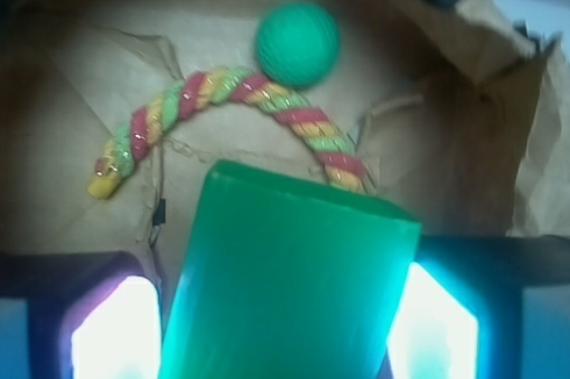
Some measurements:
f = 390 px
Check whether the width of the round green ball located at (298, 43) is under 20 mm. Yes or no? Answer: No
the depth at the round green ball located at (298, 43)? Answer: 17.6 cm
